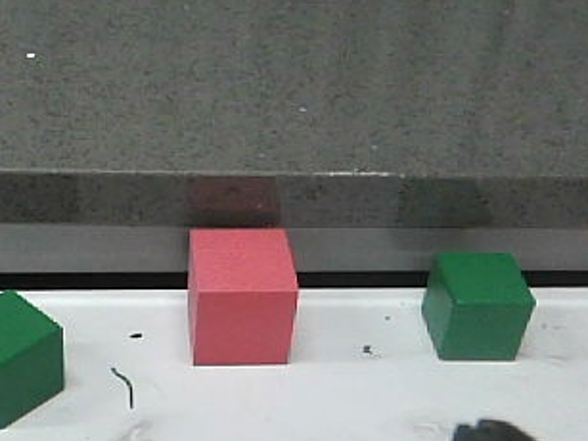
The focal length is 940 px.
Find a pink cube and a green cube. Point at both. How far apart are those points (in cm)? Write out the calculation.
Pink cube: at (242, 269), depth ≈ 55.4 cm
Green cube: at (2, 346), depth ≈ 51.2 cm
Difference across the image ≈ 13.9 cm
Depth difference = 55.4 - 51.2 = 4.2 cm
Distance = √(difference across the image² + depth difference²) = √(13.9² + 4.2²) = 14.5 cm
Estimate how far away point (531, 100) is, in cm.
66.0
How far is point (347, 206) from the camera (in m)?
0.593
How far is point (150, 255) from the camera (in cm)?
61.8
